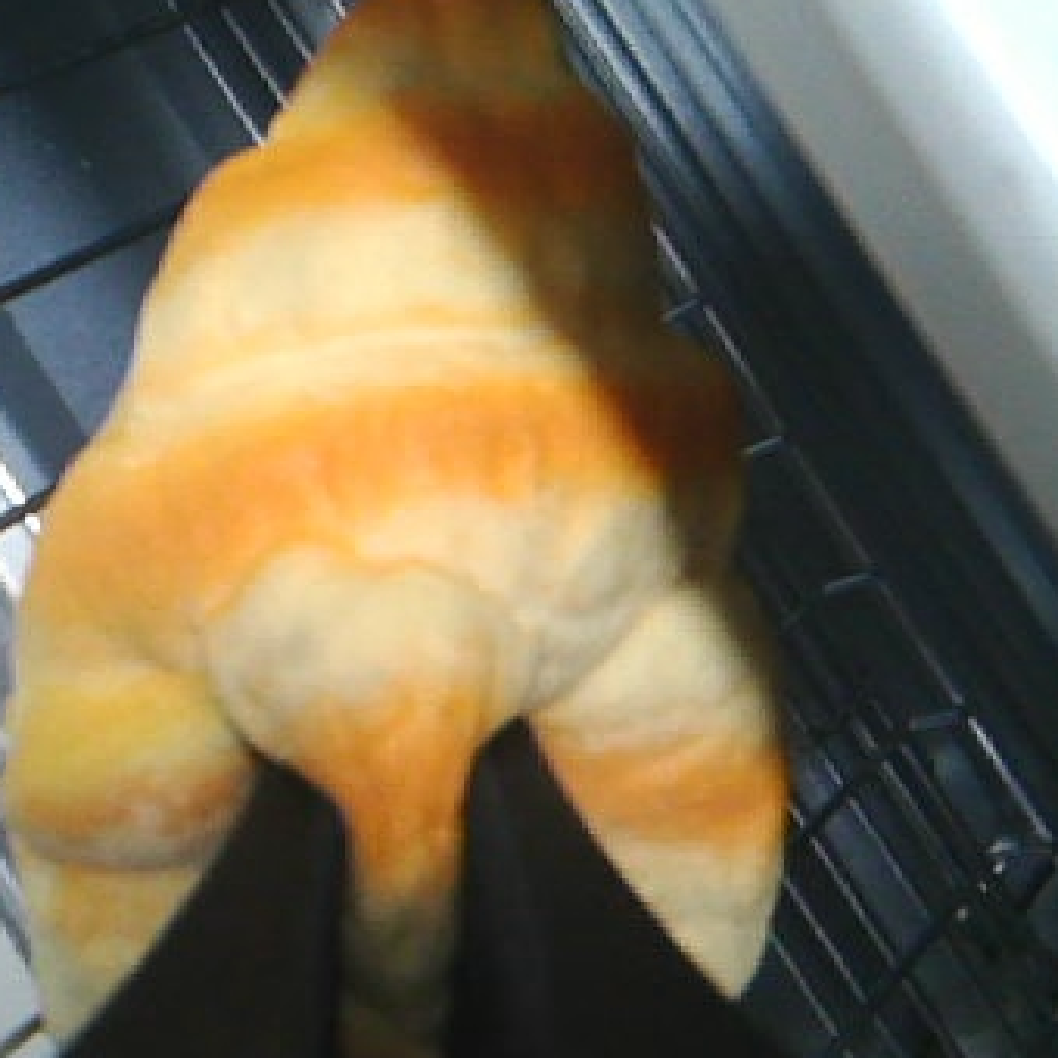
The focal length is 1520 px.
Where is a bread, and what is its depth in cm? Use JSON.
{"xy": [399, 499], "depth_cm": 11.3}
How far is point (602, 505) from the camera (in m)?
0.120
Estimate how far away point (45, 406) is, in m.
0.219
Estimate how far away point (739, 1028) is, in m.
0.077
